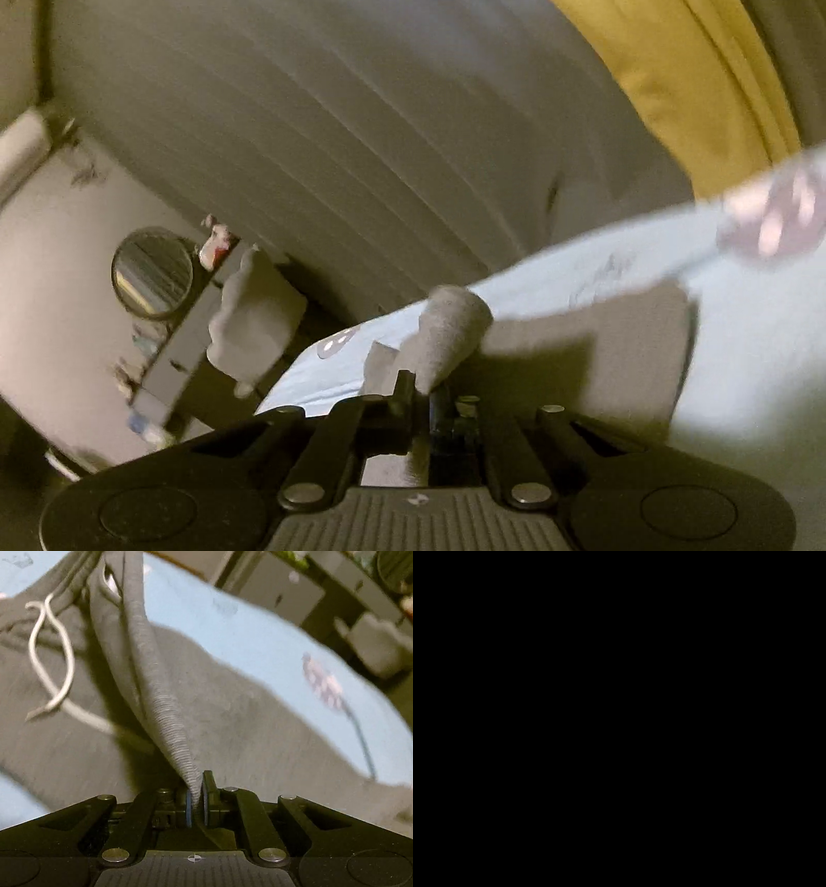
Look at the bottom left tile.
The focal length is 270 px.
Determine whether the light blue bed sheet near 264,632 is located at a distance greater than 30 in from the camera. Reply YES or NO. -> NO
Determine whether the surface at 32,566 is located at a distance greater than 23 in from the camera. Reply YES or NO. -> NO
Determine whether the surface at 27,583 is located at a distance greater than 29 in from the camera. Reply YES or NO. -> NO
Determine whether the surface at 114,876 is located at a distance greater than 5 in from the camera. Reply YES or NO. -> NO
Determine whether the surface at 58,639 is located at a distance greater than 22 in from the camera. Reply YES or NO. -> NO
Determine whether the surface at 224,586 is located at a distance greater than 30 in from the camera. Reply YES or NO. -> YES
